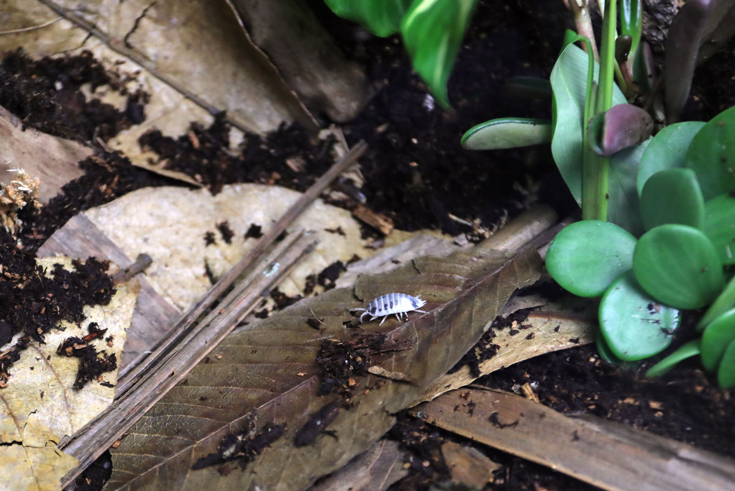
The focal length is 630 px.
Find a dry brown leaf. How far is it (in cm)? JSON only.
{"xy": [201, 214], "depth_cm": 15.7}
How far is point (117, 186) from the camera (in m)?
0.152
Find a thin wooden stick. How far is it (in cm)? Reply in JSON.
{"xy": [182, 358], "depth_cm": 12.9}
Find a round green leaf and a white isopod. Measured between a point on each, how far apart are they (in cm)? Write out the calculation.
Round green leaf: at (589, 257), depth ≈ 11.5 cm
White isopod: at (392, 306), depth ≈ 12.5 cm
Gap in the image plane ≈ 3.7 cm
Depth gap = 12.5 - 11.5 = 1.0 cm
Straight-line distance = √(gap in the image plane² + depth gap²) = √(3.7² + 1.0²) = 3.8 cm
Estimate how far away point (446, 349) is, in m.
0.119
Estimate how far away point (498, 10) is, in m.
0.153
